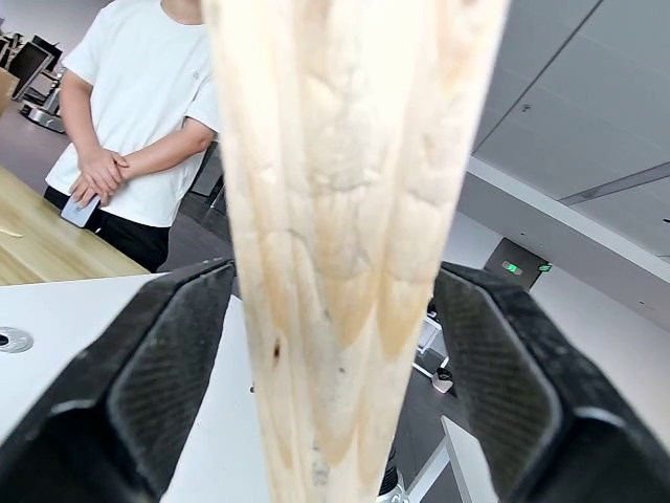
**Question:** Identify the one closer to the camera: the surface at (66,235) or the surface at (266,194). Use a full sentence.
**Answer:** Looking at the surface at (66,235) and the surface at (266,194), what sits nearer the lens is the surface at (266,194).

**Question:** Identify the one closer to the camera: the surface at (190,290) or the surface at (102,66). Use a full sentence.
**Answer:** Looking at the surface at (190,290) and the surface at (102,66), what sits nearer the lens is the surface at (190,290).

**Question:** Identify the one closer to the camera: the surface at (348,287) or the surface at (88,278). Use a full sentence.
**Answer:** Looking at the surface at (348,287) and the surface at (88,278), what sits nearer the lens is the surface at (348,287).

